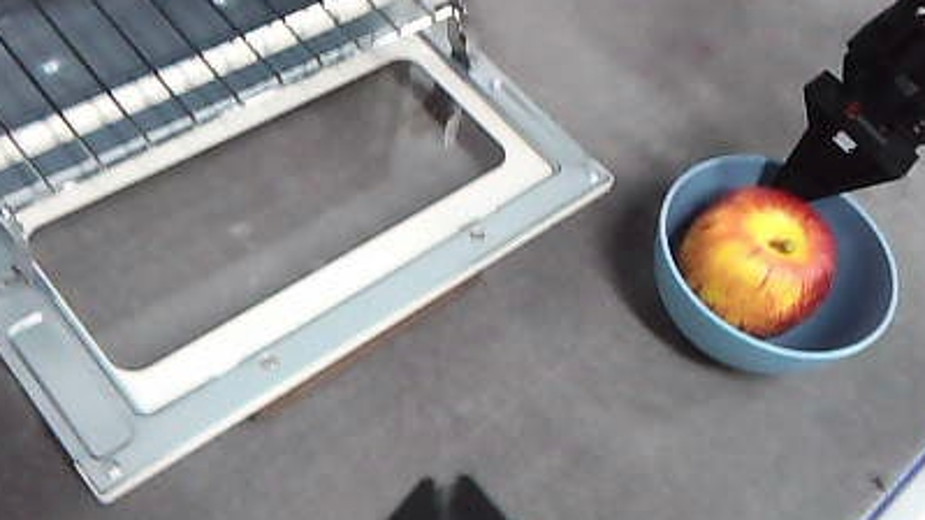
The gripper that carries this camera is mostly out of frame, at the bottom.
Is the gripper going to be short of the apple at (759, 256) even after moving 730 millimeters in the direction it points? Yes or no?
no
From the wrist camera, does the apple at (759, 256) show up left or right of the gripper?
right
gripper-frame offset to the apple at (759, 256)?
right 147 millimeters, down 107 millimeters, forward 366 millimeters
